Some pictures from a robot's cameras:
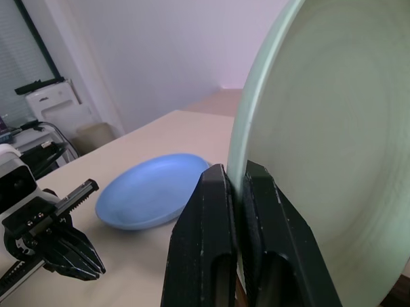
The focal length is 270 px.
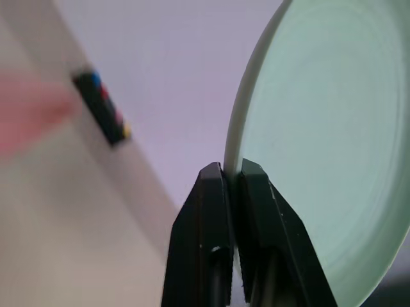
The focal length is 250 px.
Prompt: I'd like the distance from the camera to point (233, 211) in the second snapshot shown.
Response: 7.6 cm

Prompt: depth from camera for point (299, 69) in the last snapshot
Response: 11.9 cm

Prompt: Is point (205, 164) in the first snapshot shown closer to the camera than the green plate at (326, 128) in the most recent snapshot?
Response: nope

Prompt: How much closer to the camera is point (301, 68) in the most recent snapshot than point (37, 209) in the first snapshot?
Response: 11.5 cm

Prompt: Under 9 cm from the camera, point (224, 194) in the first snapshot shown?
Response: yep

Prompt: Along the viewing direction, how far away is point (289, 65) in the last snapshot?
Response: 11.5 cm

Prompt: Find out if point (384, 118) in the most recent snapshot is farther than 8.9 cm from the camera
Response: yep

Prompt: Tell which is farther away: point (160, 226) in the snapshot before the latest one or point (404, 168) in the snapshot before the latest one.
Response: point (160, 226) in the snapshot before the latest one

